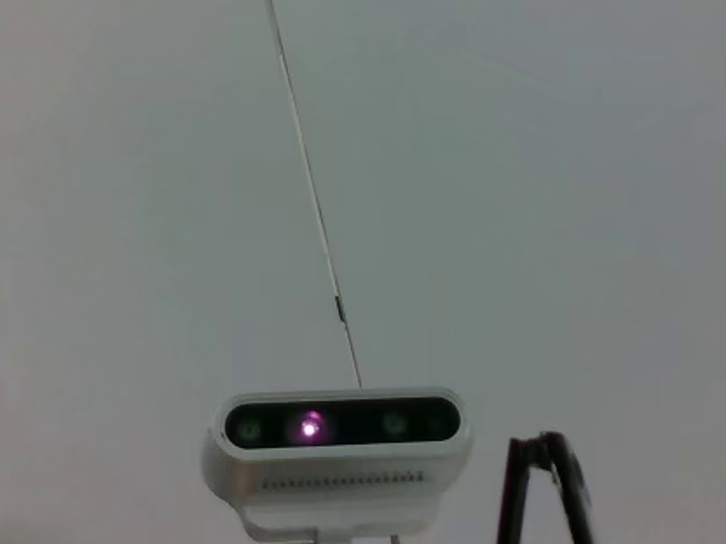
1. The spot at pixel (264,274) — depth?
788 mm
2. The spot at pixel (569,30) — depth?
818 mm
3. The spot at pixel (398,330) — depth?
794 mm
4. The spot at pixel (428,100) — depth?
806 mm
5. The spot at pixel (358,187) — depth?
797 mm
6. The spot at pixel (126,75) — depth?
787 mm
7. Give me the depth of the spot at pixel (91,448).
773 mm
